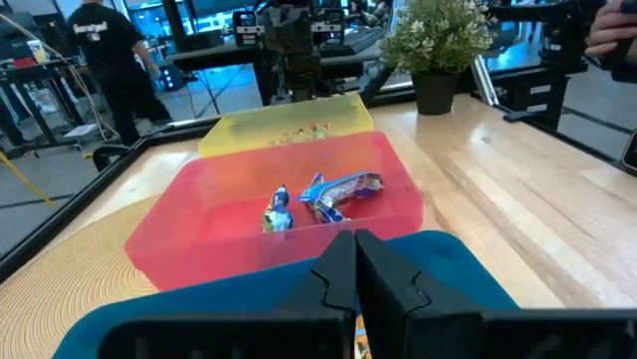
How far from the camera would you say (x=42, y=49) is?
3.62m

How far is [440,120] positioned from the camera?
629 mm

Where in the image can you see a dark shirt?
(101, 41)

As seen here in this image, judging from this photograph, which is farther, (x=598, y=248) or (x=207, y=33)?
(x=207, y=33)

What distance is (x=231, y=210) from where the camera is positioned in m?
0.44

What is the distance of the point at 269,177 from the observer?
447 millimetres

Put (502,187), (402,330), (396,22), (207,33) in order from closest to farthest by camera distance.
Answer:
1. (402,330)
2. (502,187)
3. (396,22)
4. (207,33)

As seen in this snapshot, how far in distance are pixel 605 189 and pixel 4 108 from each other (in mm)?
5333

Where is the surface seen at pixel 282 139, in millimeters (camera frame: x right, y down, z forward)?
(-69, -78, 572)

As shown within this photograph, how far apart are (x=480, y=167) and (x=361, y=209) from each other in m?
0.19

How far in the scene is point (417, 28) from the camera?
553 mm

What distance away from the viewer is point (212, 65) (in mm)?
1239

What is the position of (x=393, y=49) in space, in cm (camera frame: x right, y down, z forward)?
(13.6, -25.2, 60.5)

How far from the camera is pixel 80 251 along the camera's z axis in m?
0.41

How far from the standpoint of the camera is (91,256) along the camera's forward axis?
1.311ft

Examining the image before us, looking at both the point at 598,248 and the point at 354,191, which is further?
the point at 354,191

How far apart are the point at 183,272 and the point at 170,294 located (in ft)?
0.24

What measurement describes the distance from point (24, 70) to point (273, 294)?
16.011ft
